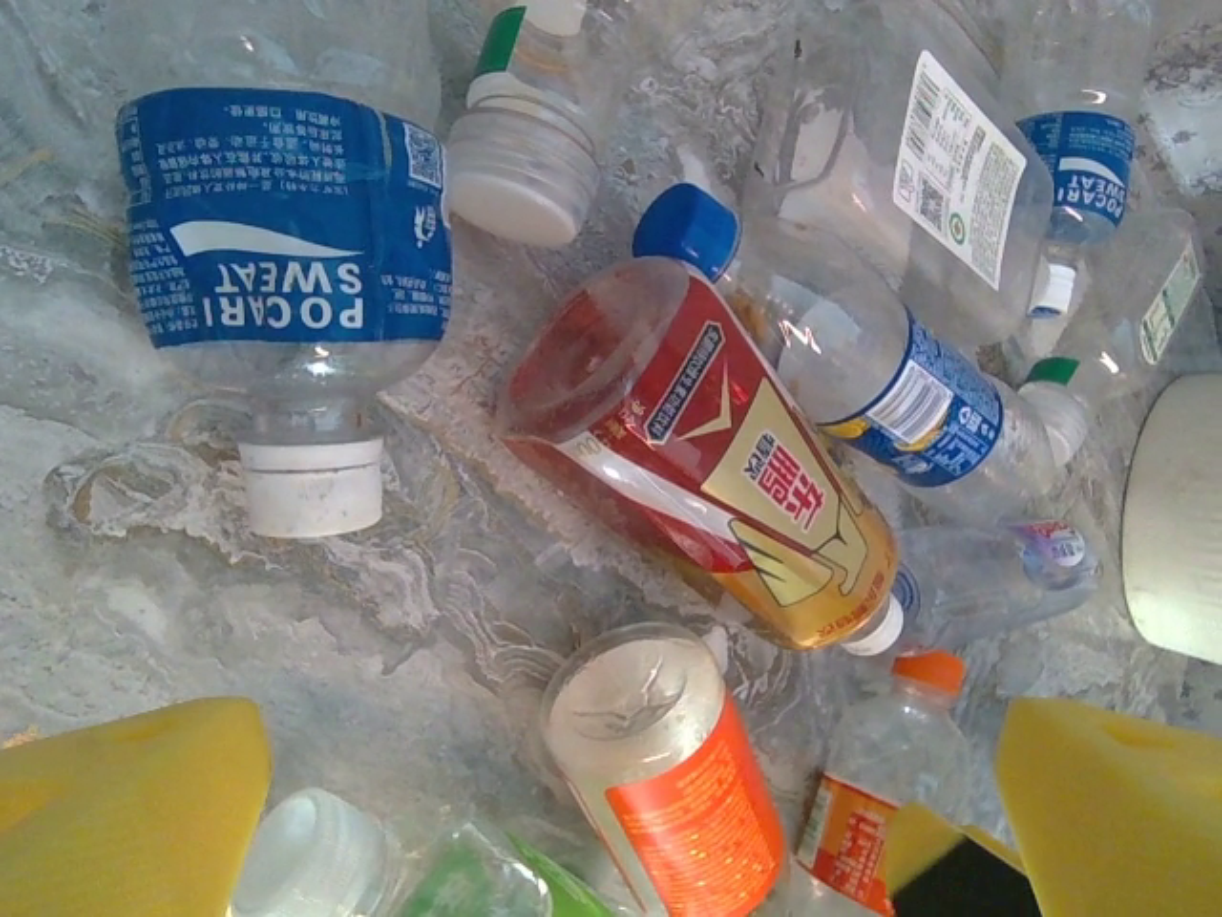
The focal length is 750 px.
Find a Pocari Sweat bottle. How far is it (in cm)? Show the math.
Position in the image: (287, 209)
Edges: (132, 276), (450, 248)
Apparent span = √((450 − 132)² + (276 − 248)²) = 319 px
True span ≈ 6.4 cm
Distance from the camera = focal length × true span / apparent span = 750 × 6.4 / 319 = 15.0 cm
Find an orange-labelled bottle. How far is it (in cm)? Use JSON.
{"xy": [678, 774], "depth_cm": 21.2}
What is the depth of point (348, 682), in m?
0.21
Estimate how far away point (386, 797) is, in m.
0.22
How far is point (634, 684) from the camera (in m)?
0.23
